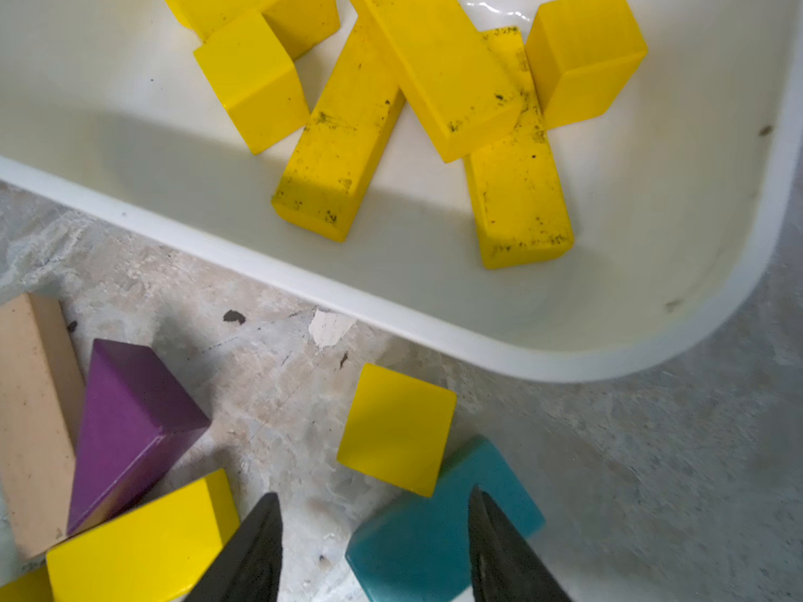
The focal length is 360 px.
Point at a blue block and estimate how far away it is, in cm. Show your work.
Position in the image: (409, 546)
Edge pixels: (367, 595), (516, 478)
Span in pixels = sqrt((516 - 367)**2 + (595 - 478)**2) = 189 px
True span ~ 5.9 cm
Distance from the camera = focal length * true span / span in pixels = 360 * 5.9 / 189 = 11.2 cm
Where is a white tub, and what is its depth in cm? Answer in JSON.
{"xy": [47, 85], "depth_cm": 14.3}
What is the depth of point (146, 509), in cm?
12.5
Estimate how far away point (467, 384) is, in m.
0.14
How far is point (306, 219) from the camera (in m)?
0.14
